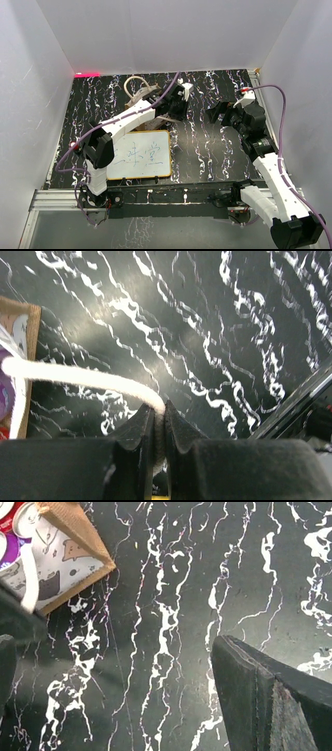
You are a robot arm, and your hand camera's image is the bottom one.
Please report the distance between the fingertips and the canvas bag at pixel column 72, row 534. (Unit: centimetres)
=> 23.8 centimeters
